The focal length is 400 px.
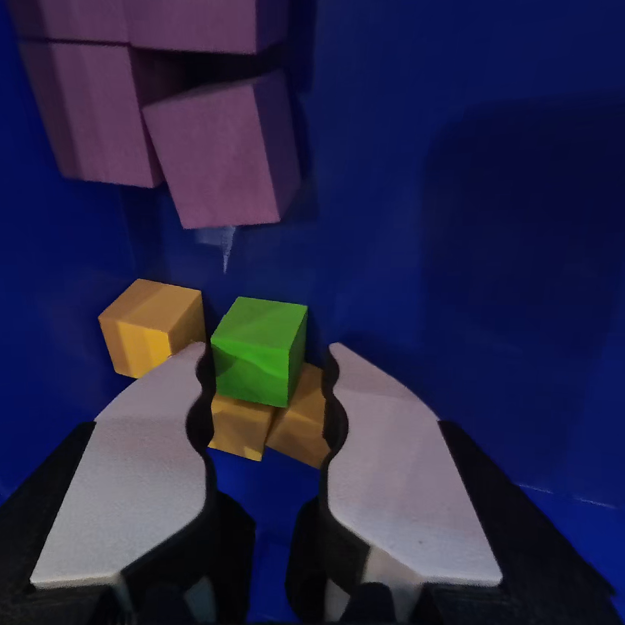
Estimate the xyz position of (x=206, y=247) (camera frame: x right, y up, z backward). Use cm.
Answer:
(-3.5, 1.9, -13.3)

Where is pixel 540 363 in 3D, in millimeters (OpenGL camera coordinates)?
(71, -19, -135)

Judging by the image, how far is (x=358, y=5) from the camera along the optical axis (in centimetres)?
9.6

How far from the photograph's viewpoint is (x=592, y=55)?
0.312 ft

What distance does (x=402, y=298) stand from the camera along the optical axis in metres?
0.132

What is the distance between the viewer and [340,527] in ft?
0.213

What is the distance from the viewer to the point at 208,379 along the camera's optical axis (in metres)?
0.113

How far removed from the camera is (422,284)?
0.128m

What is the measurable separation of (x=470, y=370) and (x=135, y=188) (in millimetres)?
122

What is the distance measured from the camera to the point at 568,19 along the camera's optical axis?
3.66 inches

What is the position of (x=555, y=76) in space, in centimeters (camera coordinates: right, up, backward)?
(4.8, 4.6, -9.8)

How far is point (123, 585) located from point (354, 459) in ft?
0.155

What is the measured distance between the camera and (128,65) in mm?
85

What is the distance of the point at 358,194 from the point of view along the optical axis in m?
0.117
